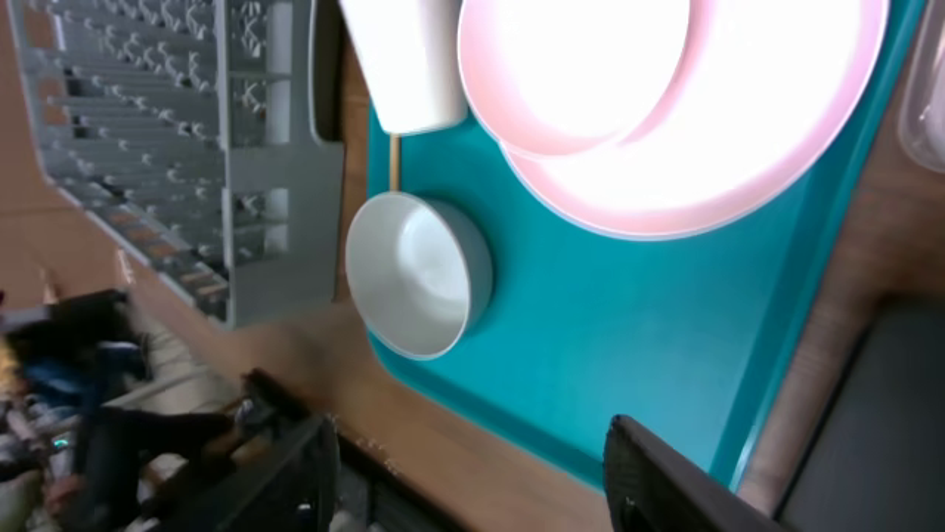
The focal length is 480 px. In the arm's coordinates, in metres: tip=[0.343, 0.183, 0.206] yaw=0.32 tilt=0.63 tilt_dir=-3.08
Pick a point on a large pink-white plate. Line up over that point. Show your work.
Large pink-white plate: at (778, 59)
Going straight down, the gripper lands at: (694, 242)
Gap right in the image ≈ 0.027 m
Gap up in the image ≈ 0.090 m
Image right, in the arm's axes = (cos(yaw), sin(yaw)) = (cos(0.32), sin(0.32)) = (0.949, 0.315)
Image up, in the arm's axes = (-sin(yaw), cos(yaw)) = (-0.315, 0.949)
Move = gap right × image right + gap up × image up = 0.027 × (0.949, 0.315) + 0.090 × (-0.315, 0.949) = (-0.003, 0.094) m
New position = tip + move = (0.343, 0.183) + (-0.003, 0.094) = (0.340, 0.277) m
Distance to move = √((-0.003)² + 0.094²) = 0.094 m
Lined up before the move (within 0.02 m)? 0.094 ≥ 0.02, so no
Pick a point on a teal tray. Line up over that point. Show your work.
Teal tray: at (641, 330)
Going straight down, the gripper lands at: (694, 242)
Gap right in the image ≈ -0.023 m
Gap up in the image ≈ -0.059 m
Image right, in the arm's axes = (cos(yaw), sin(yaw)) = (cos(0.32), sin(0.32)) = (0.949, 0.315)
Image up, in the arm's axes = (-sin(yaw), cos(yaw)) = (-0.315, 0.949)
Move = gap right × image right + gap up × image up = -0.023 × (0.949, 0.315) + (-0.059) × (-0.315, 0.949) = (-0.003, -0.063) m
New position = tip + move = (0.343, 0.183) + (-0.003, -0.063) = (0.340, 0.120) m
Distance to move = √((-0.003)² + (-0.063)²) = 0.063 m
Lined up before the move (within 0.02 m)? 0.063 ≥ 0.02, so no
